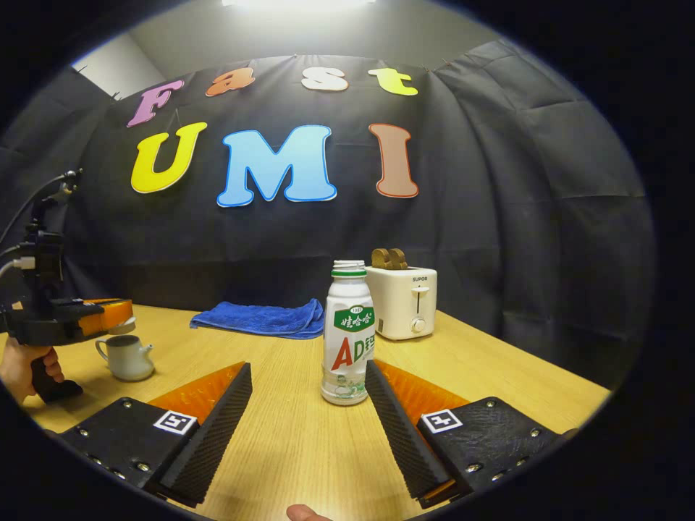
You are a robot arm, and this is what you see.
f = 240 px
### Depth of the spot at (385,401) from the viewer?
approximately 10.3 cm

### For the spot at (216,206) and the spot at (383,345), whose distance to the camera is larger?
the spot at (216,206)

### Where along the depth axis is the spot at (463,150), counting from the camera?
approximately 65.8 cm

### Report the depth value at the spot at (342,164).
approximately 62.3 cm

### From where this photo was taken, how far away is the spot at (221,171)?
approximately 56.1 cm

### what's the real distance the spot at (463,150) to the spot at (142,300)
approximately 127.2 cm

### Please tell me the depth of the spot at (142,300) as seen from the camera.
approximately 55.0 cm

